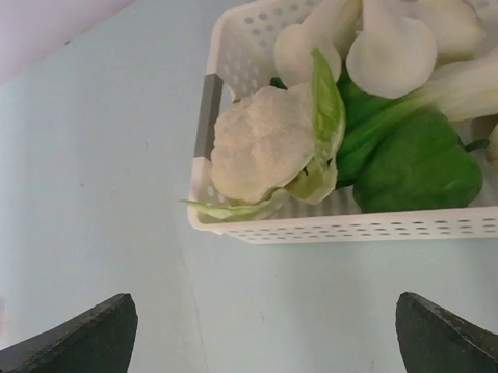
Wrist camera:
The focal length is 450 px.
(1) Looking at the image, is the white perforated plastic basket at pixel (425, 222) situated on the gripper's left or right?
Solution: right
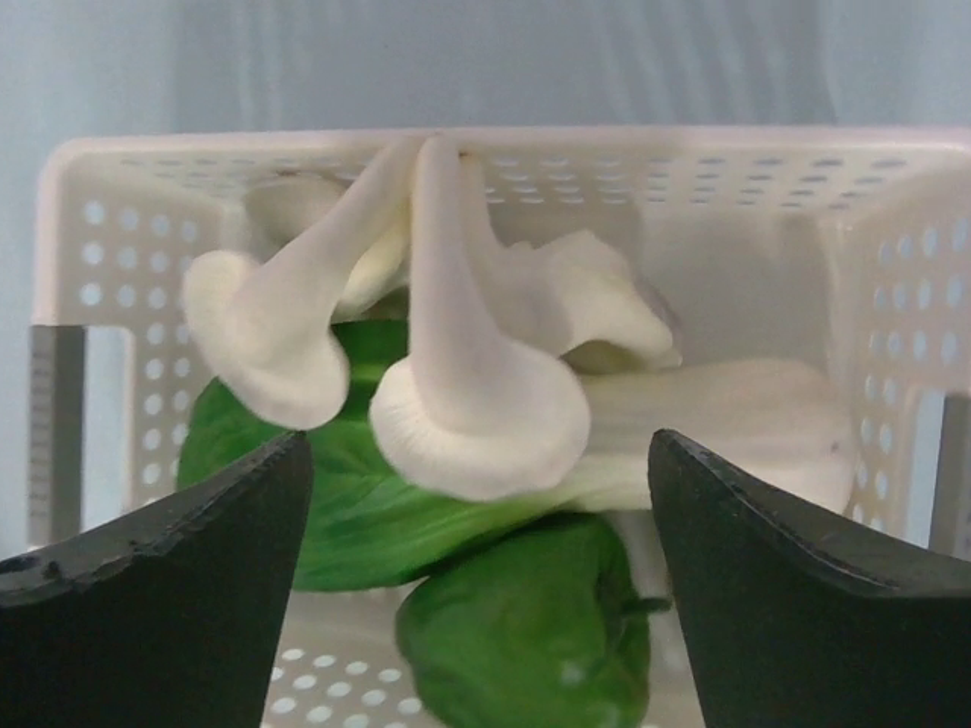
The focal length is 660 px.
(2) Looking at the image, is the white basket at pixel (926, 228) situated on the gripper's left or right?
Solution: right
